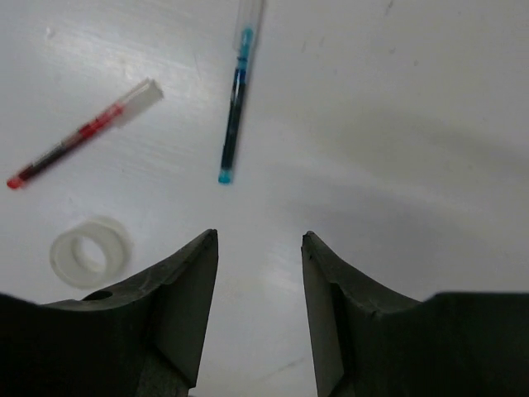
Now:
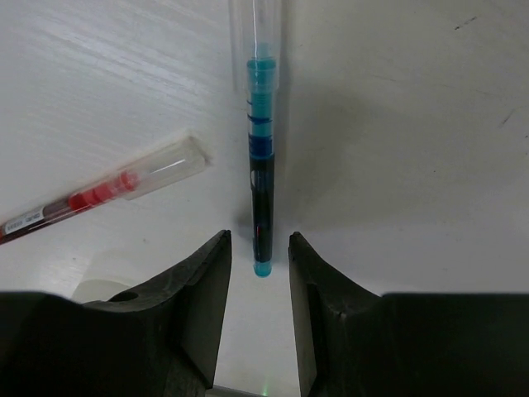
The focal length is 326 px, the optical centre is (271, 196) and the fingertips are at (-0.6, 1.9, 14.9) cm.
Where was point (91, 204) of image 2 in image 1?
[95, 127]
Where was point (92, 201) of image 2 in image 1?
[96, 125]
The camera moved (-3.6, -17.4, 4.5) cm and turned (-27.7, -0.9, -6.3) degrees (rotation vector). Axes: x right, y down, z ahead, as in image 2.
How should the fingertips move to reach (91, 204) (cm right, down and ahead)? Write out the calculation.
In image 1: (95, 127)
Lens distortion: small
Without the rotation = (95, 127) rotated by (27.7, 0.9, 6.3) degrees = (73, -100)
Shift in y = -100 - 204 = -304 px
Pixels from centre = -100 - 196 = -296 px
Depth = (focal length × move down - pixels from centre × move ahead) / shift = (326 × (-17.4) - (-296) × 4.5) / (-304) = (-5672.4 - (-1332)) / (-304) = -4340.4 / (-304) = 14.3 cm
Right of the camera = (x - centre x) × depth / focal length = (91 - 271) × 14.3 / 326 = -7.9 cm
Down from the camera = (y - centre y) × depth / focal length = (204 - 196) × 14.3 / 326 = 0.4 cm
From the fingertips = (right, down, depth) - fingertips = (-7.9, 0.4, 14.3) - (-0.6, 1.9, 14.9) = (-7.3, -1.5, -0.6) cm
Would the fingertips close on that exact spot? no
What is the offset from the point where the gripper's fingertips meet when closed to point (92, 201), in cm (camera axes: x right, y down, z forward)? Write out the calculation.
In image 1: (96, 125)
Lens distortion: small
Without the rotation = (96, 125) rotated by (27.7, 0.9, 6.3) degrees = (74, -103)
Shift in y = -103 - 201 = -304 px
Pixels from centre = -103 - 196 = -299 px
Depth = (focal length × move down - pixels from centre × move ahead) / shift = (326 × (-17.4) - (-299) × 4.5) / (-304) = (-5672.4 - (-1345.5)) / (-304) = -4326.9 / (-304) = 14.2 cm
Right of the camera = (x - centre x) × depth / focal length = (92 - 271) × 14.2 / 326 = -7.8 cm
Down from the camera = (y - centre y) × depth / focal length = (201 - 196) × 14.2 / 326 = 0.2 cm
From the fingertips = (right, down, depth) - fingertips = (-7.8, 0.2, 14.2) - (-0.6, 1.9, 14.9) = (-7.2, -1.7, -0.7) cm
Would the fingertips close on that exact spot? no
